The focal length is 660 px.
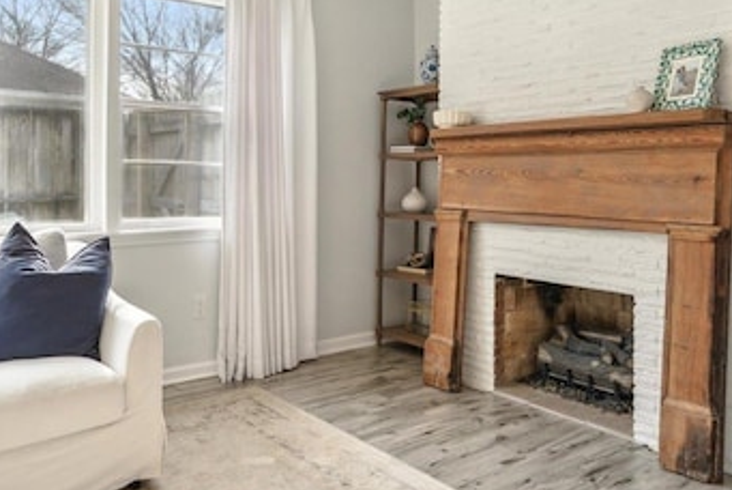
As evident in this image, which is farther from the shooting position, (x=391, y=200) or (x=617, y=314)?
(x=391, y=200)

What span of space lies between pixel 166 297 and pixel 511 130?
200 cm

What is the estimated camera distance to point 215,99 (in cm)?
373

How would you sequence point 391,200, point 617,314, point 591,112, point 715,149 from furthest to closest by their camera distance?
point 391,200 > point 617,314 > point 591,112 > point 715,149

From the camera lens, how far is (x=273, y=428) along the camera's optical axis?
298cm

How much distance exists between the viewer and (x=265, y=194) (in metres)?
3.70

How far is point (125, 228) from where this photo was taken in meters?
3.43

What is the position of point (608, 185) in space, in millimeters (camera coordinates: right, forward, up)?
(1043, 2866, 264)

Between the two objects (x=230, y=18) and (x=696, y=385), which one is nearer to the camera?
(x=696, y=385)

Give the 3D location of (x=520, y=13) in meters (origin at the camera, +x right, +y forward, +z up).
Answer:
(0.77, 3.23, 1.16)

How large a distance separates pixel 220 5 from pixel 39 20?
3.28 feet

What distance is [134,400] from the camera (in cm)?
229

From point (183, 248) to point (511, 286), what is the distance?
5.82 ft

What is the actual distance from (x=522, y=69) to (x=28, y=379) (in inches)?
100

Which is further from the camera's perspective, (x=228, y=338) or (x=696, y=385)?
(x=228, y=338)

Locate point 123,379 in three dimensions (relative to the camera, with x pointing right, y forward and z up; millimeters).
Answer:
(-827, 2256, -448)

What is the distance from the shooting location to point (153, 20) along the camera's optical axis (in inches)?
137

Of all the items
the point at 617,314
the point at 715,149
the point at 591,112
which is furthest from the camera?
the point at 617,314

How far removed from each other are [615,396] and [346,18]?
2.67m

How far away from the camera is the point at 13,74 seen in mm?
3083

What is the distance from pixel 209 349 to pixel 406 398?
113 cm

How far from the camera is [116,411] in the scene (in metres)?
2.24

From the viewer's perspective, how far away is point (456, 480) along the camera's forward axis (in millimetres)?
2534
